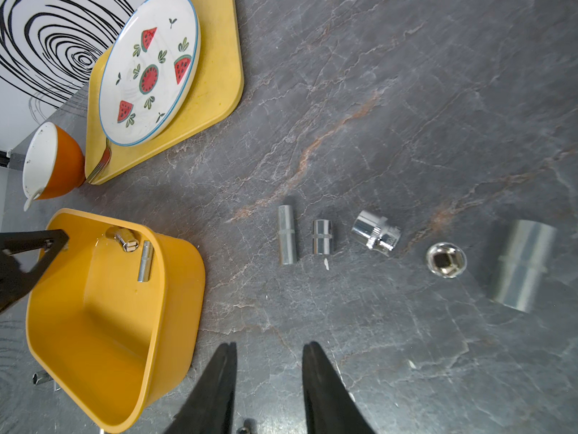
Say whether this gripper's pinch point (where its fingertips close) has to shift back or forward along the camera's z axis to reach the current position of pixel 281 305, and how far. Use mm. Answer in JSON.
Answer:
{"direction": "forward", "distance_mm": 118}

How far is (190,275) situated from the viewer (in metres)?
0.22

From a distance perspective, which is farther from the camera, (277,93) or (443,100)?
(277,93)

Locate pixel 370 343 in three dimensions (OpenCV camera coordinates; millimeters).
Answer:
(58, 85, 182)

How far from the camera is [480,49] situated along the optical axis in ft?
0.59

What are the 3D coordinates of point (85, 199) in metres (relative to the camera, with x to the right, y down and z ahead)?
(-0.341, -0.027, 0.376)

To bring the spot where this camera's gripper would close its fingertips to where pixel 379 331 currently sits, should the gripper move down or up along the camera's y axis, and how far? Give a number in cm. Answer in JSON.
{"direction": "down", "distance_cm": 2.7}

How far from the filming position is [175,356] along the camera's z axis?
0.21m

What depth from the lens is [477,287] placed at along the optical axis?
0.537 feet

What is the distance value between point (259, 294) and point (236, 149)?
0.14 metres

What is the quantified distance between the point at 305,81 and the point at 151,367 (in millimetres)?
266

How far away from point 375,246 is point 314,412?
119 mm

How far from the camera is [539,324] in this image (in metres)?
0.15

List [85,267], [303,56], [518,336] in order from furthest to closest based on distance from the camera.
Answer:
[85,267] > [303,56] > [518,336]

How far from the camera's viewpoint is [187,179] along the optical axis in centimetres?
28.3

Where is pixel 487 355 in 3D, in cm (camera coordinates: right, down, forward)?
(11.8, 7.8, 15.7)

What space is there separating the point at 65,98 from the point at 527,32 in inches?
28.44

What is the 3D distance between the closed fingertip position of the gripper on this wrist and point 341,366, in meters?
0.12

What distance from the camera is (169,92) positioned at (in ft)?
0.99

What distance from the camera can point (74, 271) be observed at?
313mm

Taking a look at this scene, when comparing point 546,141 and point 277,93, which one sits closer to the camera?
point 546,141

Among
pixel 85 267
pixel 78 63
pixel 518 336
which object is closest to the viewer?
pixel 518 336

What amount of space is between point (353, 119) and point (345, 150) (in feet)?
0.08

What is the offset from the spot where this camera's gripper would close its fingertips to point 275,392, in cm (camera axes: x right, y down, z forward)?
(-0.5, 8.8, 11.0)

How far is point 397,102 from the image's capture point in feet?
0.65

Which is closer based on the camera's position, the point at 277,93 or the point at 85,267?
the point at 277,93

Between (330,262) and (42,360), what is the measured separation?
324 mm
